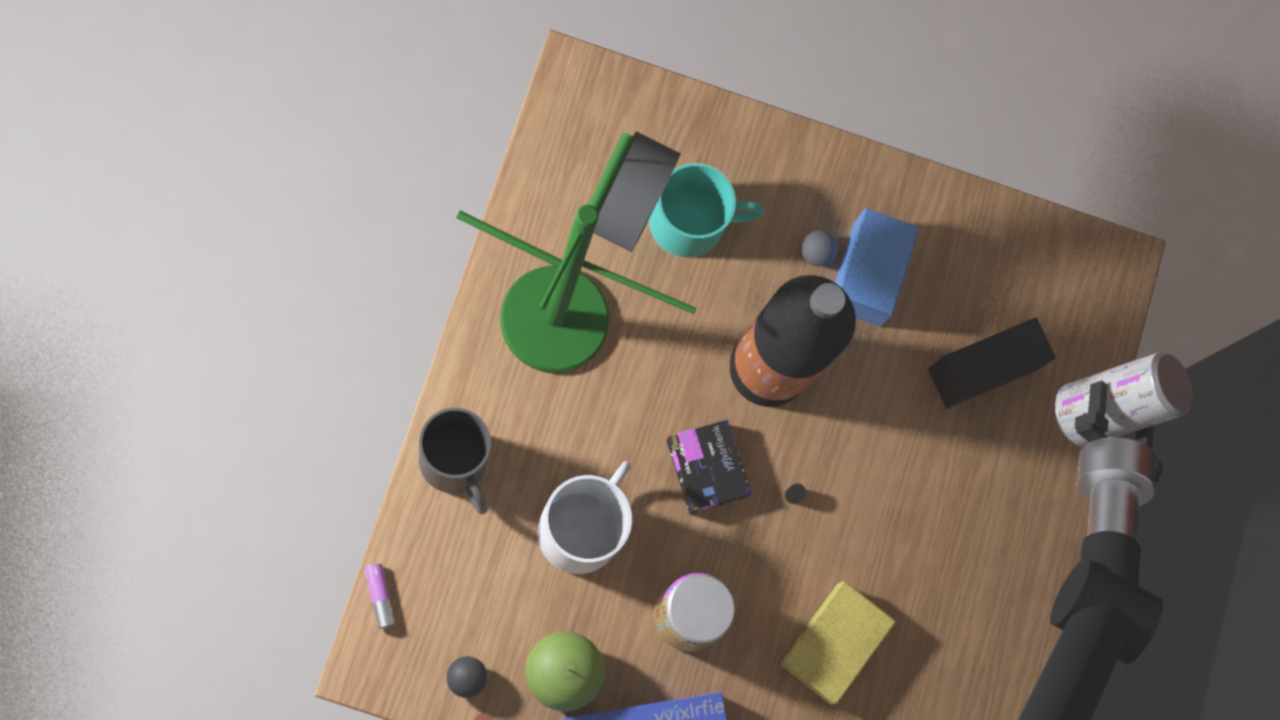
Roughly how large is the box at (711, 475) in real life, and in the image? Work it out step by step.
Actual span ≈ 8.5 cm
Opposite edges: (696, 428), (720, 504)
Span in pixels = √((720 − 696)² + (504 − 428)²) = 80 px
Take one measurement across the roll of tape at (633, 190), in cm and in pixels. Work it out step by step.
Actual span ≈ 10.3 cm
Opposite edges: (609, 240), (658, 142)
Span in pixels = √((658 − 609)² + (240 − 142)²) = 110 px
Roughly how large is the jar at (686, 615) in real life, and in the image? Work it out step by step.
Actual span ≈ 8.9 cm
Opposite edges: (657, 630), (731, 593)
Span in pixels = √((731 − 657)² + (630 − 593)²) = 83 px
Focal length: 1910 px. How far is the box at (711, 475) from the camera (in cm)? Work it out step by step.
Depth = focal length × actual span / span in pixels = 1910 × 8.5 / 80 = 202.9 cm
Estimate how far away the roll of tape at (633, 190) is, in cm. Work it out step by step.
Depth = focal length × actual span / span in pixels = 1910 × 10.3 / 110 = 178.8 cm
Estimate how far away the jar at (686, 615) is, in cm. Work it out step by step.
Depth = focal length × actual span / span in pixels = 1910 × 8.9 / 83 = 204.8 cm
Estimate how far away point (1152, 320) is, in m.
3.147
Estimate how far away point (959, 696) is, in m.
2.038
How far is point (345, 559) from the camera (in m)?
2.910
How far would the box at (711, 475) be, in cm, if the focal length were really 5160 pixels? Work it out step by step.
Depth = focal length × actual span / span in pixels = 5160 × 8.5 / 80 = 548.2 cm
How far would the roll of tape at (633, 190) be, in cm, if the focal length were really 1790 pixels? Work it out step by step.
Depth = focal length × actual span / span in pixels = 1790 × 10.3 / 110 = 167.6 cm
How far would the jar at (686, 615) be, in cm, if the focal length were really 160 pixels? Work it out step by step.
Depth = focal length × actual span / span in pixels = 160 × 8.9 / 83 = 17.2 cm
